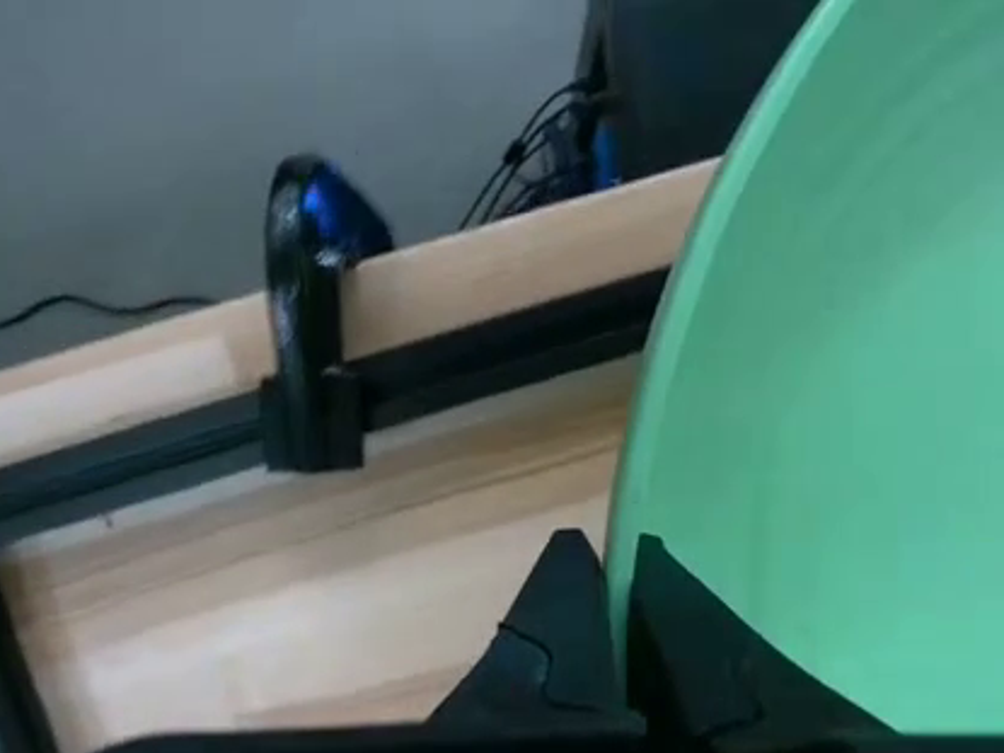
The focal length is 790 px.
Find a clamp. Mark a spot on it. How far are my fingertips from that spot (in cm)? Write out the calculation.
Where the fingertips would meet: at (627, 579), depth ≈ 11.0 cm
Clamp: at (315, 315), depth ≈ 19.3 cm
Ahead = object depth - fingertip depth = 19.3 - 11.0 = 8.3 cm
Right of the fingertips ≈ -6.9 cm
Down from the fingertips ≈ -5.0 cm
Distance = sqrt(ahead^2 + right^2 + down^2) = sqrt(8.3^2 + (-6.9)^2 + (-5.0)^2) = 11.9 cm
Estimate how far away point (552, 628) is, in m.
0.08
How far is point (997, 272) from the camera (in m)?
0.14
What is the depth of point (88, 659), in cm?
22.9
